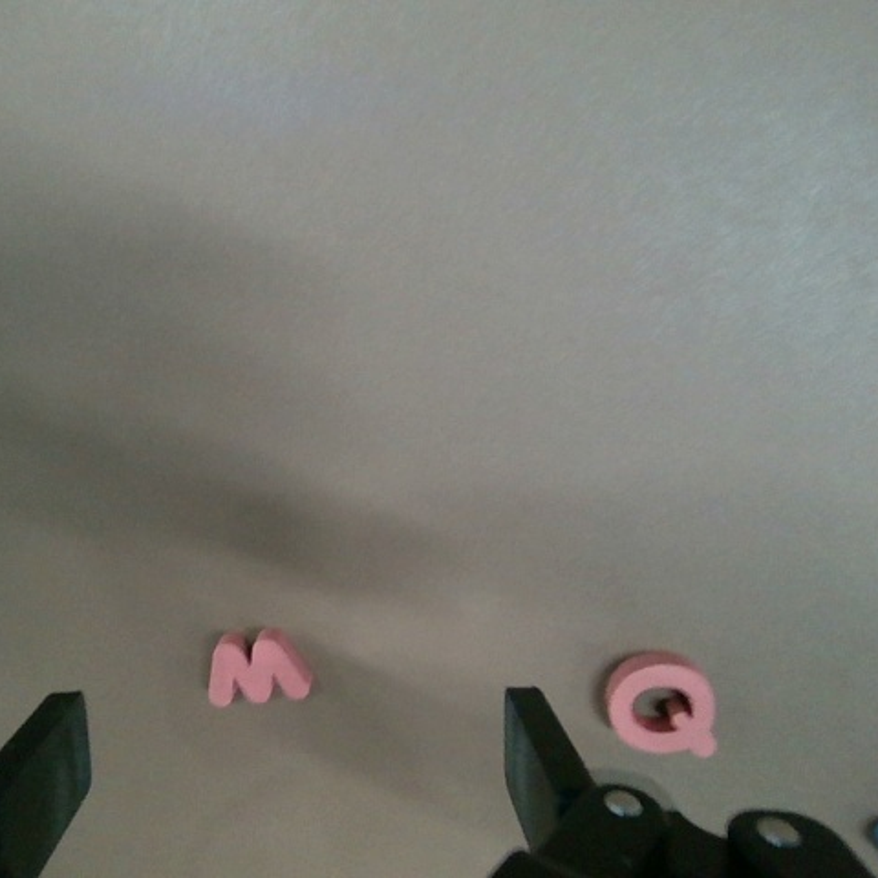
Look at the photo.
### Turned a quarter turn clockwise, would the pink zigzag foam letter seen at (273, 663) sit above the small pink letter seen at (683, 727) in the picture? Return JSON.
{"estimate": "yes"}

### To guard the small pink letter seen at (683, 727) against a sideways collision with the pink zigzag foam letter seen at (273, 663), on which side of the small pink letter seen at (683, 727) should a bumper go, left or right? Return JSON.
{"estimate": "left"}

